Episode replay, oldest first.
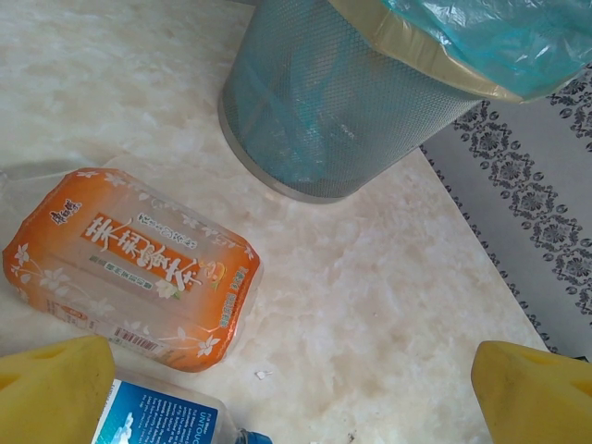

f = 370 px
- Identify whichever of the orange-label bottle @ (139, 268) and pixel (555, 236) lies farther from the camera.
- pixel (555, 236)
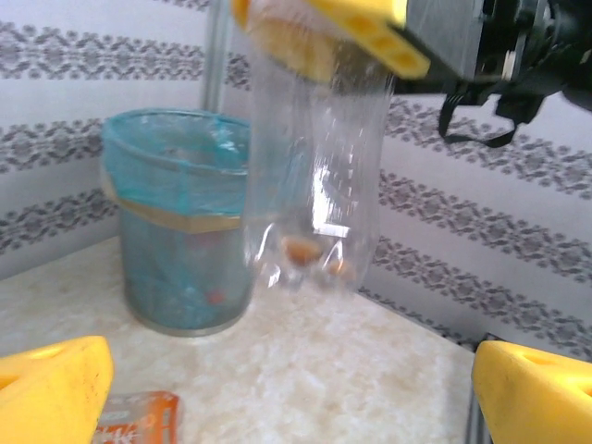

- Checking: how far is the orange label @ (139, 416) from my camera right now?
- approx. 354 millimetres
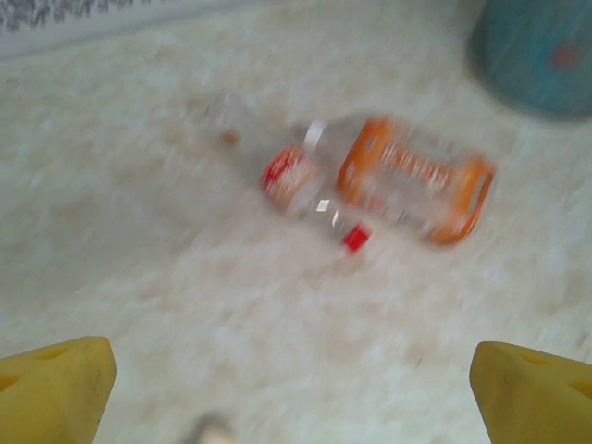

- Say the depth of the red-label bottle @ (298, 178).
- approx. 378 millimetres
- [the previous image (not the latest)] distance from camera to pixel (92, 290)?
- approx. 596 millimetres
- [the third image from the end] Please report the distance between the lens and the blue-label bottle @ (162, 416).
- approx. 210 millimetres
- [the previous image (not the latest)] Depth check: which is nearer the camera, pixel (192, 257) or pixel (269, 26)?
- pixel (269, 26)
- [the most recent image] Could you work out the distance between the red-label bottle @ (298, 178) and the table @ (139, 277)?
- approx. 208 millimetres
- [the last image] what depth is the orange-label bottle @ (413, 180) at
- approx. 357 millimetres
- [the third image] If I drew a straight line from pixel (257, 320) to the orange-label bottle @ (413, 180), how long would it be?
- approx. 215 millimetres
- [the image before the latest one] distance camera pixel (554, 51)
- approx. 187 millimetres
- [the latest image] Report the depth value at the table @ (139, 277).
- approx. 403 millimetres
